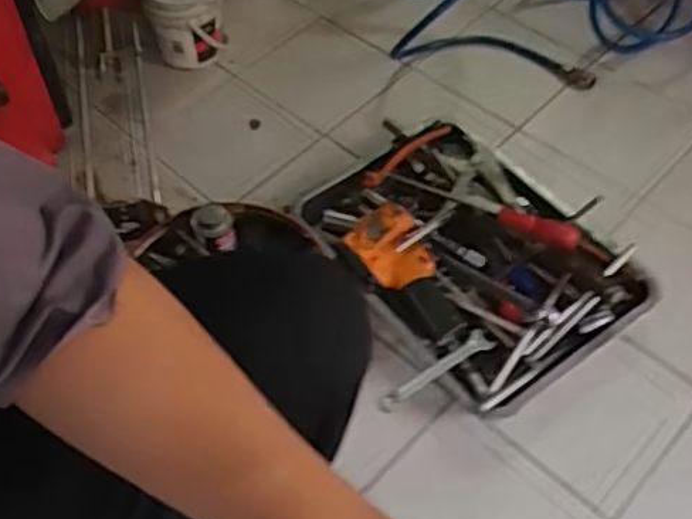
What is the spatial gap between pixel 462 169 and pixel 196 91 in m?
0.442

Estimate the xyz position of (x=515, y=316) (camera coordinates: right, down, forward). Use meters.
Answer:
(0.190, 0.064, 0.923)

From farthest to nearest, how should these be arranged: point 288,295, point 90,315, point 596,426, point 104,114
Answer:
1. point 104,114
2. point 596,426
3. point 288,295
4. point 90,315

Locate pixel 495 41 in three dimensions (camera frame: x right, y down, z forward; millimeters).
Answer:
(228, -335, 1230)

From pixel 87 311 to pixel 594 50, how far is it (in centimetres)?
107.4

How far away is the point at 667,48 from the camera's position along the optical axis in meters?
1.231

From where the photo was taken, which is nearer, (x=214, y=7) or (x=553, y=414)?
(x=553, y=414)

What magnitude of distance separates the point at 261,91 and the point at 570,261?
1.708 feet

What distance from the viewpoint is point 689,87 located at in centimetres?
119.6

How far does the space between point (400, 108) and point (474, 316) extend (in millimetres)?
374

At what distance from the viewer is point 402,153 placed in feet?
3.443

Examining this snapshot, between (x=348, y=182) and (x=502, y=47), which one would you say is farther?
(x=502, y=47)

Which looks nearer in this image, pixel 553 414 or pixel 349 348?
pixel 349 348

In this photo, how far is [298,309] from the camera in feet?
1.598

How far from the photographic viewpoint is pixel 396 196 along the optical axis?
3.331 feet

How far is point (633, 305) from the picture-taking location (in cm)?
93.5

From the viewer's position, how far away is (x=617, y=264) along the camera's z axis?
0.958 meters

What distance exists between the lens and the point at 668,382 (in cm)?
92.2

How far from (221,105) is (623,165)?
575mm

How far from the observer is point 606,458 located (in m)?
0.877

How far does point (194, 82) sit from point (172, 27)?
10.6 centimetres

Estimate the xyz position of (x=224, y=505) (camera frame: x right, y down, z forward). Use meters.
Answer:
(-0.052, 0.105, 0.341)

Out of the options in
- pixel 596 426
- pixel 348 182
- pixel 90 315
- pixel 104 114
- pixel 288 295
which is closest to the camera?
pixel 90 315
